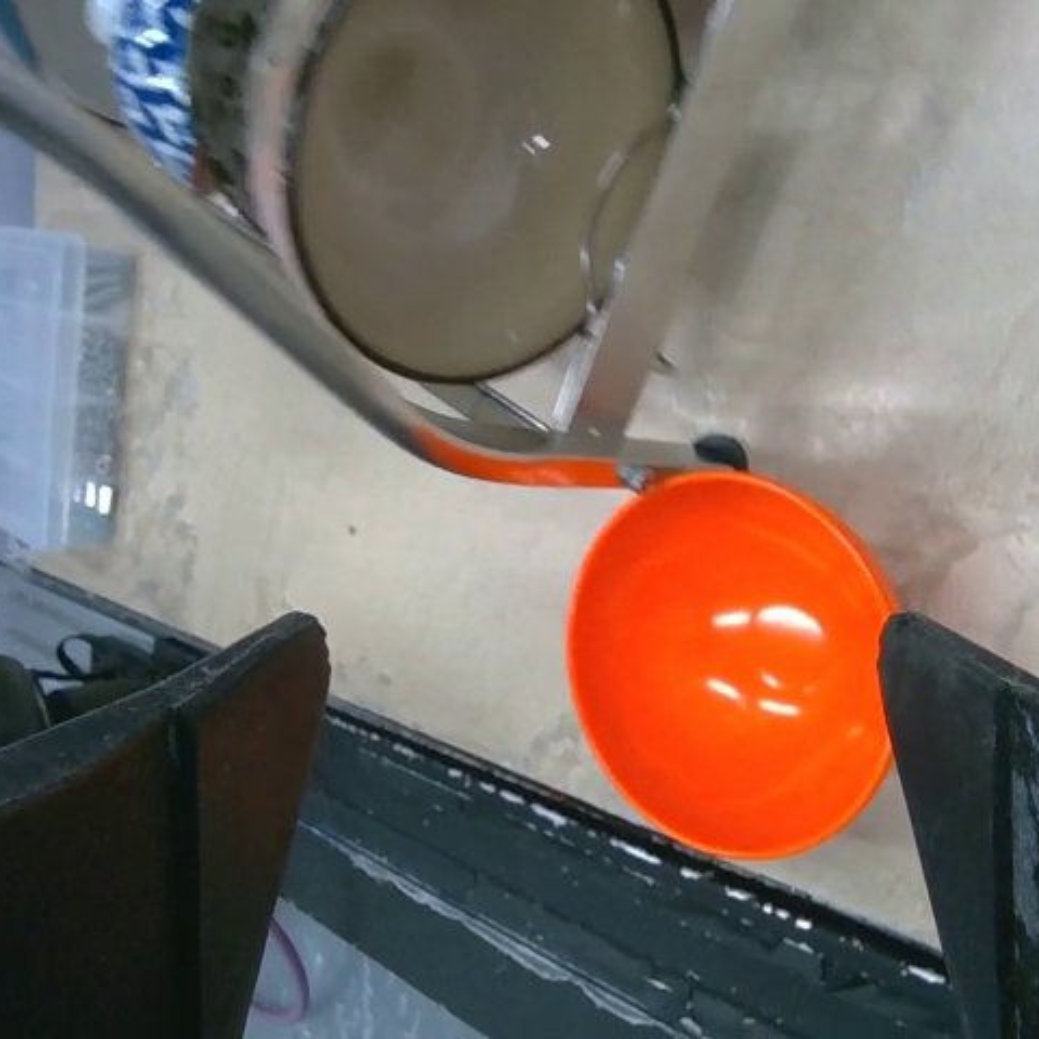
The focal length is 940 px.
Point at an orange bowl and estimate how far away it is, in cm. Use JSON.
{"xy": [732, 605], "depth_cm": 29.9}
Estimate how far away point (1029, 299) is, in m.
0.268
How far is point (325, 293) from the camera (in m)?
0.235
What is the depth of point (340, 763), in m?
0.475
